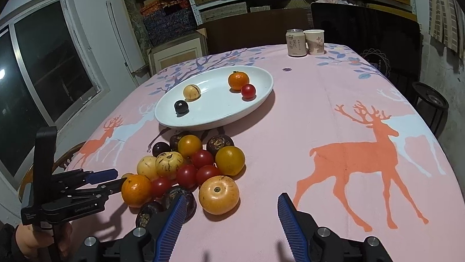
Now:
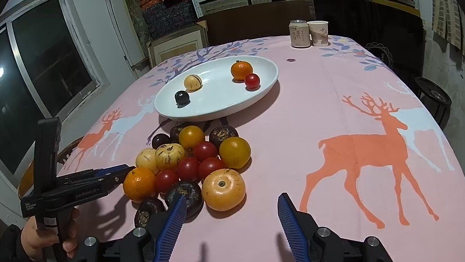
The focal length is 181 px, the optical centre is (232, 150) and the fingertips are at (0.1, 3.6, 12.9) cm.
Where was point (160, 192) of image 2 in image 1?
[156, 198]
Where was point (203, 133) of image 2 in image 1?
[200, 142]
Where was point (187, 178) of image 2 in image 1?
[184, 185]
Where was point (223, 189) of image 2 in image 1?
[218, 194]
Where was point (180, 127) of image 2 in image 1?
[179, 135]
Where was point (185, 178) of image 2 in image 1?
[183, 184]
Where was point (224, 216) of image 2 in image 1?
[219, 219]
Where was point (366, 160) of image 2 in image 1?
[356, 167]
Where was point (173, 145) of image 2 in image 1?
[173, 153]
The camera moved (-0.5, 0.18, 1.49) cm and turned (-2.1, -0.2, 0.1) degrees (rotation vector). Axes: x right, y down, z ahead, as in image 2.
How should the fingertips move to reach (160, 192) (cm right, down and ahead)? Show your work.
Same point in image 1: (156, 198)
Lens distortion: small
Without the rotation = (156, 198) rotated by (2.1, 0.2, -0.1) degrees = (157, 191)
Disparity in x = 157 - 160 = -3 px, too small to triangulate
Estimated depth ≈ 20.3 cm
Right of the camera ≈ -8.8 cm
Down from the camera ≈ 5.1 cm
Offset = (right, down, depth) - fingertips = (-8.8, 5.1, 20.3) - (0.1, 3.6, 12.9) = (-8.9, 1.5, 7.4) cm
Between the fingers? no
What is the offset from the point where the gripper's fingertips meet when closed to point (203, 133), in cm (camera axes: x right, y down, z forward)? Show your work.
Same point in image 1: (200, 142)
Lens distortion: small
Without the rotation = (200, 142) rotated by (2.1, 0.2, -0.1) degrees = (201, 135)
Disparity in x = 201 - 203 = -2 px, too small to triangulate
Estimated depth ≈ 24.3 cm
Right of the camera ≈ -4.1 cm
Down from the camera ≈ -2.3 cm
Offset = (right, down, depth) - fingertips = (-4.1, -2.3, 24.3) - (0.1, 3.6, 12.9) = (-4.2, -5.9, 11.4) cm
Between the fingers? no
